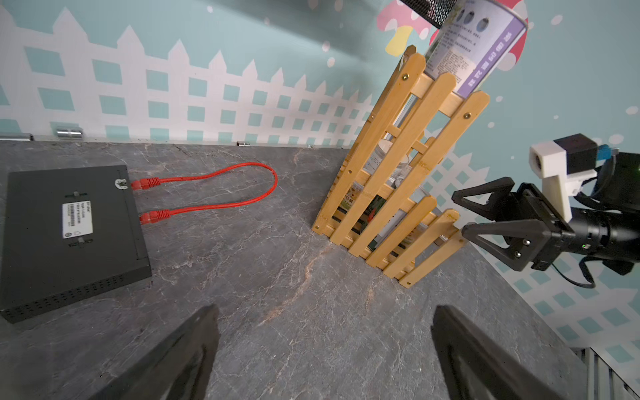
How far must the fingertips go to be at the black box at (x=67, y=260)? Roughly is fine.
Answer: roughly 0.28 metres
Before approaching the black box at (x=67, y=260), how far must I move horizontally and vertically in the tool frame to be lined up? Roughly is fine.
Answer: left by 0.25 metres, down by 0.06 metres
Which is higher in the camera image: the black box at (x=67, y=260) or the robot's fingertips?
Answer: the black box at (x=67, y=260)
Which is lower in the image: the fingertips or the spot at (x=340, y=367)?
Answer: the spot at (x=340, y=367)
